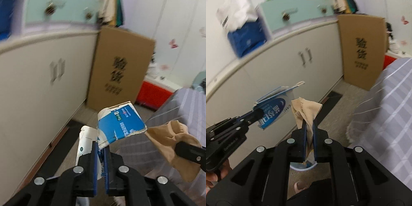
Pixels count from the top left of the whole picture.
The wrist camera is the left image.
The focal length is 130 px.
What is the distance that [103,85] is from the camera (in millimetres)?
1105

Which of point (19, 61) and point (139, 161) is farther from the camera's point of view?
point (139, 161)

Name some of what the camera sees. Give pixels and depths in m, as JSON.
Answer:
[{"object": "crushed blue carton", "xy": [120, 123], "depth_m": 0.118}, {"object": "bed", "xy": [199, 107], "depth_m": 0.332}]

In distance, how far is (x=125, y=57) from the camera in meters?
0.919

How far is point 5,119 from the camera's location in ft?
1.157

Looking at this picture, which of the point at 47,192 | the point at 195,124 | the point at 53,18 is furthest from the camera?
the point at 53,18

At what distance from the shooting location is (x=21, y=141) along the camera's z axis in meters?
0.480

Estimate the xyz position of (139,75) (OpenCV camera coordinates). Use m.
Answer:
(0.293, -0.223, 0.963)

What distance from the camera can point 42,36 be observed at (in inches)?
15.69

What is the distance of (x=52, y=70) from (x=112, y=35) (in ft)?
1.833

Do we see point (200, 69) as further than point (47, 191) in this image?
Yes

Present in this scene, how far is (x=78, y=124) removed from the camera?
1.079 m

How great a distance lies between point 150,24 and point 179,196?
1680 mm

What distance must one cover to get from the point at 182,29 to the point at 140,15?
22.18 inches

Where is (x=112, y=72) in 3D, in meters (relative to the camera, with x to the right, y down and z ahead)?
(0.079, -0.251, 1.016)

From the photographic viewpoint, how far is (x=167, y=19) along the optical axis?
113.9 centimetres

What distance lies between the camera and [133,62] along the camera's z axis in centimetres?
91.9

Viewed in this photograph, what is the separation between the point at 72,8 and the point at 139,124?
2.615ft
